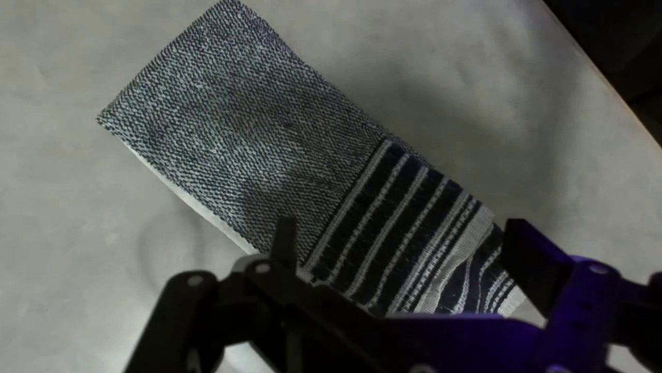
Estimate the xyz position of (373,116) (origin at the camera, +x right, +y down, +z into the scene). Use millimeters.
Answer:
(38, -70, 368)

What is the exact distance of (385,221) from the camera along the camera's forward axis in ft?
1.045

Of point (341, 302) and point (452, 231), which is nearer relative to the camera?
point (341, 302)

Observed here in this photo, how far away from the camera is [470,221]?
0.325 meters

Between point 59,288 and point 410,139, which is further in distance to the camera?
point 410,139

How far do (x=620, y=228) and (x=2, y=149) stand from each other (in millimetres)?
581

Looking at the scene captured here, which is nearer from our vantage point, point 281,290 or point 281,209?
point 281,290

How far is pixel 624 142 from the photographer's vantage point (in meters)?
0.431

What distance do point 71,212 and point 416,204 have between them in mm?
275

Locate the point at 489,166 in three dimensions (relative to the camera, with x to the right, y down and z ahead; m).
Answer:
(0.159, -0.023, 0.387)

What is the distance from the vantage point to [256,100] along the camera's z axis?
0.316m

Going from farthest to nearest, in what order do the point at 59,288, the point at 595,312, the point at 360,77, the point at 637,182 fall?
the point at 637,182 > the point at 360,77 > the point at 59,288 > the point at 595,312

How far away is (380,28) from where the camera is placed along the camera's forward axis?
0.386 m

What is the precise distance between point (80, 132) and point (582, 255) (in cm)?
48.5

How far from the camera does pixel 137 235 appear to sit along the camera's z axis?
303 mm

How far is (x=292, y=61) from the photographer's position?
13.15 inches

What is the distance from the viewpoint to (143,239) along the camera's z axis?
0.304 metres

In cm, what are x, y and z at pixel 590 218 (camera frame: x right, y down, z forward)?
(27.3, 3.1, 40.3)

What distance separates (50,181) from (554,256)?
341 millimetres

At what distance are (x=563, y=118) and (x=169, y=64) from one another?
0.402 m

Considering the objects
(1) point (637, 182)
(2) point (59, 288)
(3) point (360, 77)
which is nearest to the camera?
(2) point (59, 288)

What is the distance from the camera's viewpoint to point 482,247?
32.6cm

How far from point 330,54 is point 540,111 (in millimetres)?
237
